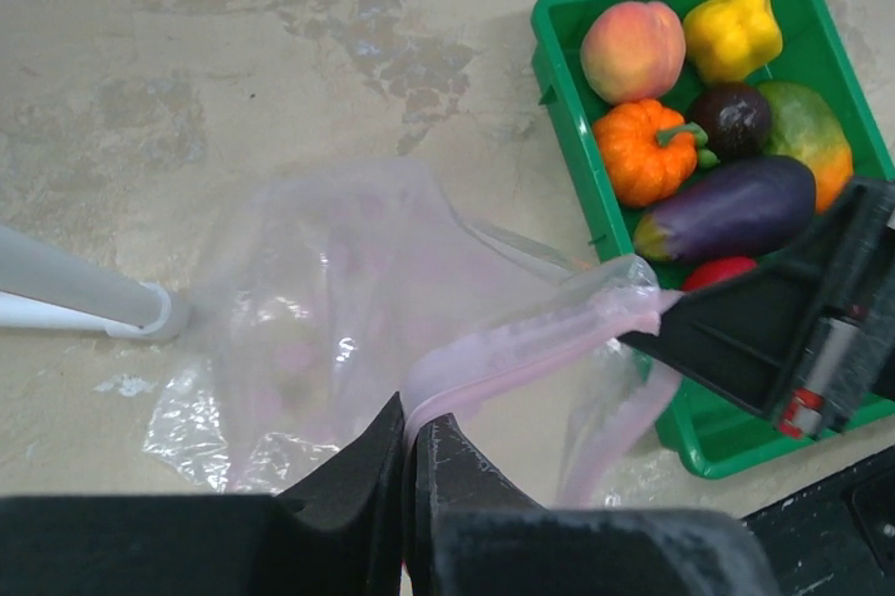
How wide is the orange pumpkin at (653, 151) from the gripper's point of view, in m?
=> About 0.074 m
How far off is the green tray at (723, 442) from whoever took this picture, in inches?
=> About 15.6 in
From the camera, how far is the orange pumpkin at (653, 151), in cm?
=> About 40.0 cm
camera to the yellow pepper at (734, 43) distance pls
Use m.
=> About 0.403 m
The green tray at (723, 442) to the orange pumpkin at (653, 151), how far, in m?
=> About 0.222 m
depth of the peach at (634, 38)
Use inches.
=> About 15.5 in
